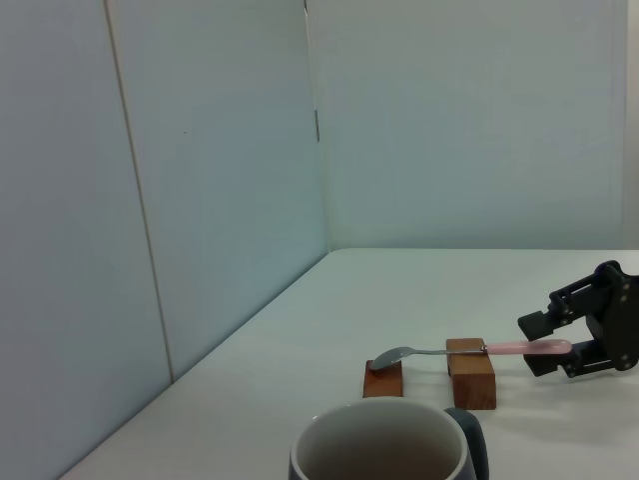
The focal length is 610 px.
Input: Can you tell if the spot at column 427, row 243 is closer to the camera than the spot at column 203, row 313? Answer in JSON.
Output: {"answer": false}
Input: Can you tell if the spot at column 524, row 49 is closer to the camera than the spot at column 249, row 455? Answer in JSON.
Output: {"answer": false}
Input: Can you tell if the spot at column 362, row 361 is closer to the camera than the spot at column 372, row 122? Answer in JSON.
Output: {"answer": true}
Input: How far back from the lens is the spot at column 135, row 107? (in mm) Answer in JSON.
Output: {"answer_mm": 498}
Input: Straight-line distance, the spot at column 524, row 49 to the spot at column 362, row 361? (in mm) Answer in JSON.
Output: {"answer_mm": 459}
